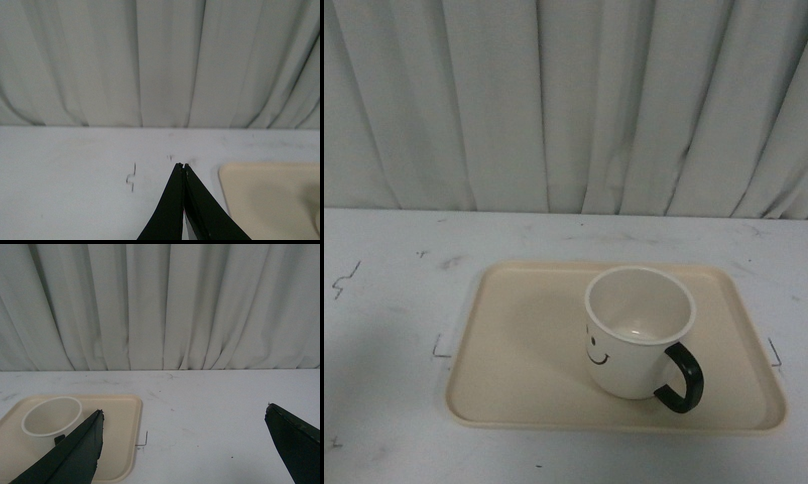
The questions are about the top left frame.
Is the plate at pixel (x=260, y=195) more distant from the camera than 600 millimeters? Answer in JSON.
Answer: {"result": false}
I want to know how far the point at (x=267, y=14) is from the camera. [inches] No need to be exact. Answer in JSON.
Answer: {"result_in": 14}
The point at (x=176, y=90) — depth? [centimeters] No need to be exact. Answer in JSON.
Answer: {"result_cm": 44}
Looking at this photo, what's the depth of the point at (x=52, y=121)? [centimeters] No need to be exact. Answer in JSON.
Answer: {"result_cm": 51}
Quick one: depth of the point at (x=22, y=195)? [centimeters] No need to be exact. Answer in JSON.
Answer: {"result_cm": 36}
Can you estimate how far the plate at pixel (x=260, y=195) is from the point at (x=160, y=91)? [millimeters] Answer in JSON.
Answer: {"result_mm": 281}
